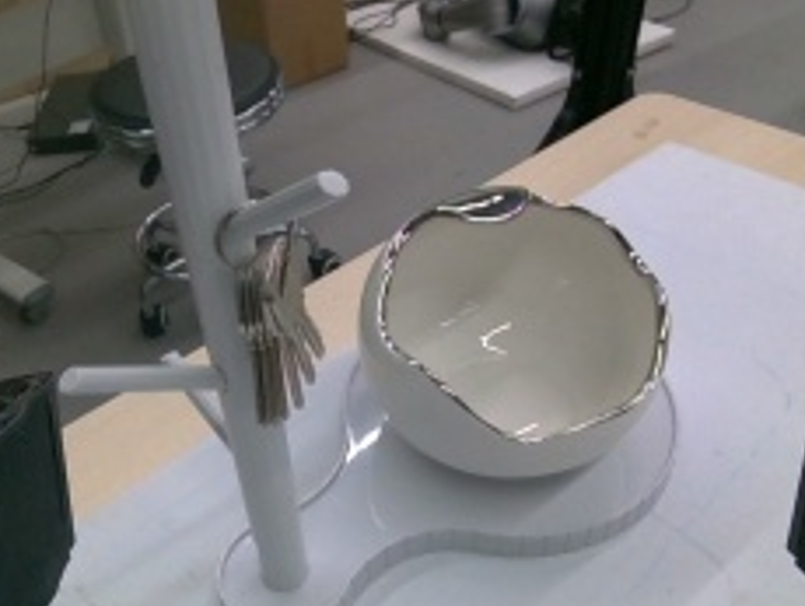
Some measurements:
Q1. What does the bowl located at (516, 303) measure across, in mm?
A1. 129 mm

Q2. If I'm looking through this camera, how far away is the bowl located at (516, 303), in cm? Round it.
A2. 39 cm

